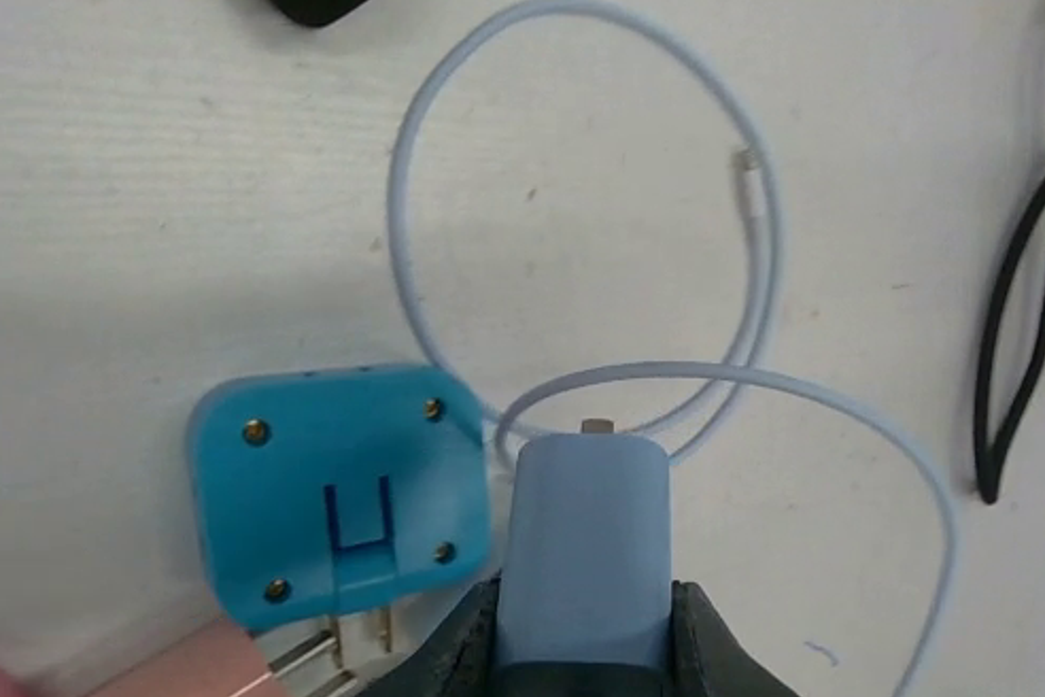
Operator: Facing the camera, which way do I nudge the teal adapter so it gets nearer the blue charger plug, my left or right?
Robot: left
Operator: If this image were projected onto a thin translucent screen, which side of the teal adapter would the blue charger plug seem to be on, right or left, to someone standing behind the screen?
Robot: left
